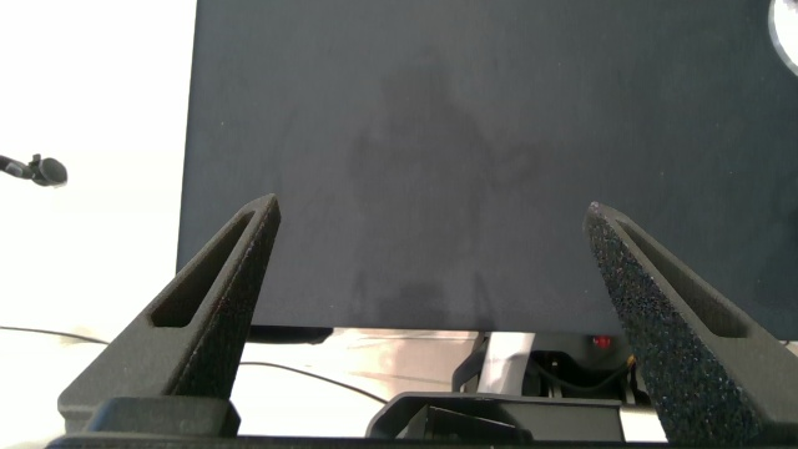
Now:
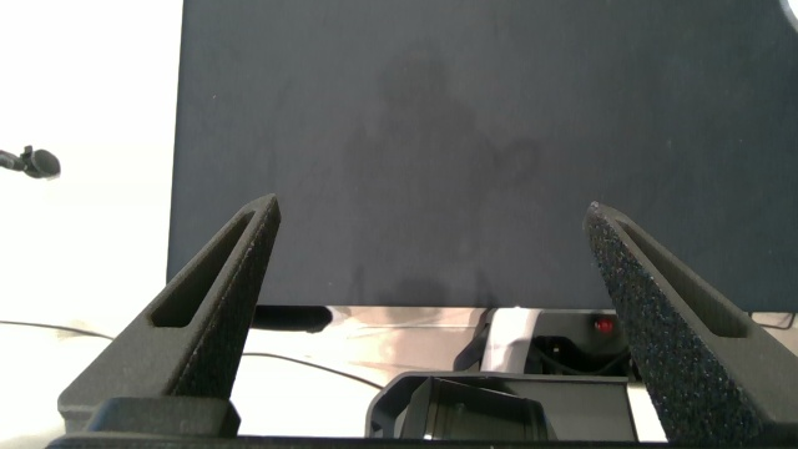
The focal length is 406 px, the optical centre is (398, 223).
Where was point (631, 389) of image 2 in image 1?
[624, 413]
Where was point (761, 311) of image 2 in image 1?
hidden
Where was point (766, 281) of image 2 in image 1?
[755, 311]
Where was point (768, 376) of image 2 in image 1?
on the gripper
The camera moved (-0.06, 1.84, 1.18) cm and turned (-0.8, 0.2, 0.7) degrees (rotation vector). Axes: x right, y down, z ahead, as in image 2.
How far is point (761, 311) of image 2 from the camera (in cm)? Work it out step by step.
Match in image 1: hidden, so can't triangulate
Estimated depth ≈ 33.3 cm
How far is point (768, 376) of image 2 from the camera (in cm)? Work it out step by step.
Match in image 1: it moves with the camera, so can't triangulate
Estimated depth ≈ 6.9 cm
